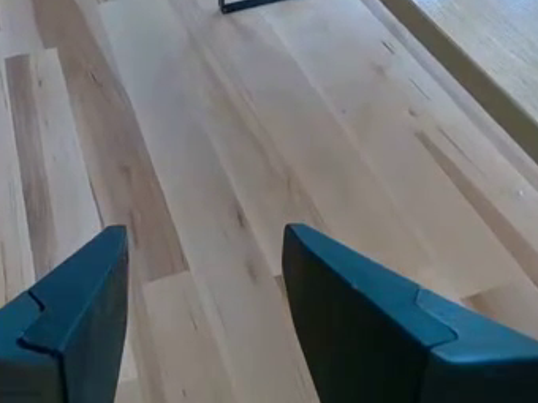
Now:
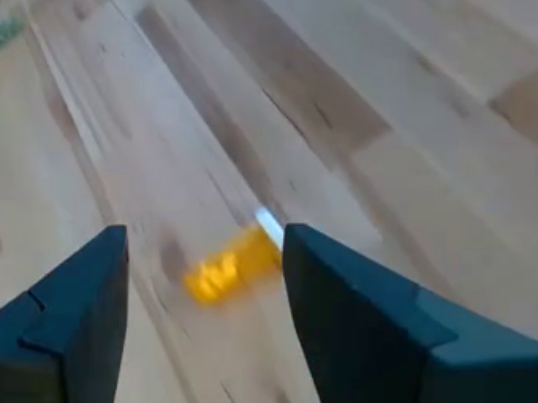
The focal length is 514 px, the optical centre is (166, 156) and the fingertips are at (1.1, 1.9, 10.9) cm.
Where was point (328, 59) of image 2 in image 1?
[161, 178]
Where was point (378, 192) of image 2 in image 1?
[152, 328]
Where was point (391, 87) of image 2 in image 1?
[204, 229]
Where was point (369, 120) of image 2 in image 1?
[172, 253]
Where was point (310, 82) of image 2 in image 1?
[136, 193]
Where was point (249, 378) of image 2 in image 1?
out of view
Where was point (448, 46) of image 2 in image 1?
[264, 209]
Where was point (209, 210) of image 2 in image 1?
out of view
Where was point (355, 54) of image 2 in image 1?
[186, 183]
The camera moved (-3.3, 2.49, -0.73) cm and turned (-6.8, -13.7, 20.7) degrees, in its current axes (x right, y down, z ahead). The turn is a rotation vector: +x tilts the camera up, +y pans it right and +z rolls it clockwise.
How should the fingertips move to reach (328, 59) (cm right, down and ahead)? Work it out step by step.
Same point in image 1: (161, 178)
Lens distortion: small
Corrected for the turn = (161, 178) rotated by (6.8, 13.7, -20.7) degrees = (281, 96)
Disparity in x = 281 - 328 = -47 px
Pixels from centre = 281 - 166 = 115 px
Depth = (focal length · move right - pixels from centre · move ahead) / disparity = (514 · (-3.3) - 115 · (-0.73)) / (-47) = (-1696.2 - (-83.95)) / (-47) = -1612.25 / (-47) = 34.3 cm
Right of the camera = (x - centre x) · depth / focal length = (328 - 166) · 34.3 / 514 = 10.8 cm
Down from the camera = (y - centre y) · depth / focal length = (59 - 156) · 34.3 / 514 = -6.5 cm
Offset = (right, down, depth) - fingertips = (10.8, -6.5, 34.3) - (1.1, 1.9, 10.9) = (9.7, -8.4, 23.4) cm
If I closed now, would that point be between the fingertips? no
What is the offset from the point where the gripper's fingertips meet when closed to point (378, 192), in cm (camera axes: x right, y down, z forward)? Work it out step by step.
Same point in image 1: (152, 328)
Lens distortion: small
Corrected for the turn = (152, 328) rotated by (6.8, 13.7, -20.7) degrees = (324, 240)
Disparity in x = 324 - 378 = -54 px
Pixels from centre = 324 - 166 = 158 px
Depth = (focal length · move right - pixels from centre · move ahead) / disparity = (514 · (-3.3) - 158 · (-0.73)) / (-54) = (-1696.2 - (-115.34)) / (-54) = -1580.86 / (-54) = 29.3 cm
Right of the camera = (x - centre x) · depth / focal length = (378 - 166) · 29.3 / 514 = 12.1 cm
Down from the camera = (y - centre y) · depth / focal length = (192 - 156) · 29.3 / 514 = 2.1 cm
Offset = (right, down, depth) - fingertips = (12.1, 2.1, 29.3) - (1.1, 1.9, 10.9) = (11.0, 0.2, 18.4) cm
If I closed now, would that point be between the fingertips? no
